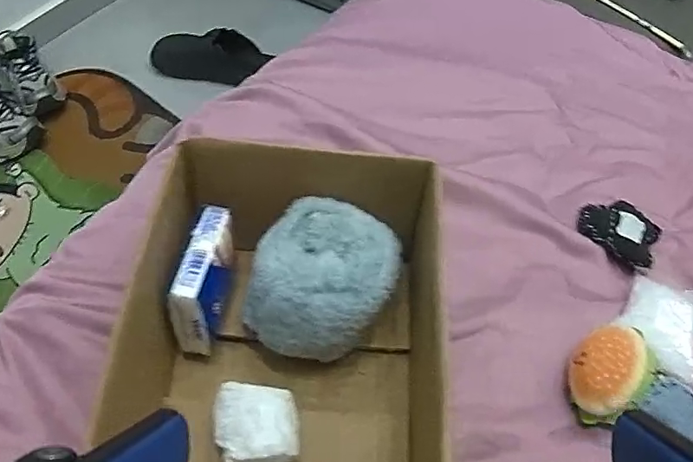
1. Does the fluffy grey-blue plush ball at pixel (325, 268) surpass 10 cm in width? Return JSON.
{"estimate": false}
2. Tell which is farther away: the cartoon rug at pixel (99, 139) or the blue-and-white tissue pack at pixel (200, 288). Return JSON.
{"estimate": "cartoon rug"}
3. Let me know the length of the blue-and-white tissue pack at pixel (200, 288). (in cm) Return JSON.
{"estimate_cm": 8.7}
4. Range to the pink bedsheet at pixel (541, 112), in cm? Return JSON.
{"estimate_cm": 55.8}
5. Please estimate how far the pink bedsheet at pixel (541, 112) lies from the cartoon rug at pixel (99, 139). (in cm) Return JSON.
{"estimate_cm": 88.5}
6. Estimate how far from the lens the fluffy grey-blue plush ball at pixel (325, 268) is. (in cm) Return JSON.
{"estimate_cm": 34.1}
